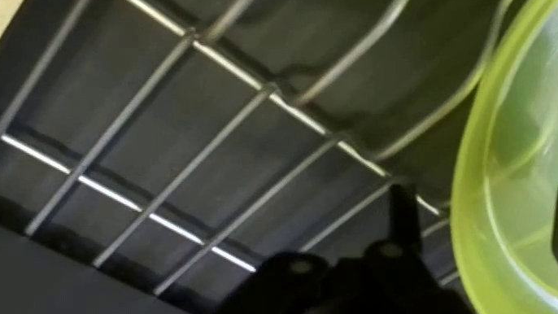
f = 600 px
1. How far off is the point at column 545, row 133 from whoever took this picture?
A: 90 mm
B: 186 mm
B
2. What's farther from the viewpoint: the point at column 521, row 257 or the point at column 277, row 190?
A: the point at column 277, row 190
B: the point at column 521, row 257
A
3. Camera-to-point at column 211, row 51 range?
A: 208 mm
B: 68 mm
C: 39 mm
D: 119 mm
A
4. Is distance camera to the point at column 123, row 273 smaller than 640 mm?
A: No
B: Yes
B
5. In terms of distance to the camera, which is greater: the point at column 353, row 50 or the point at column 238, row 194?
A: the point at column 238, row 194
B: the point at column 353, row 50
A
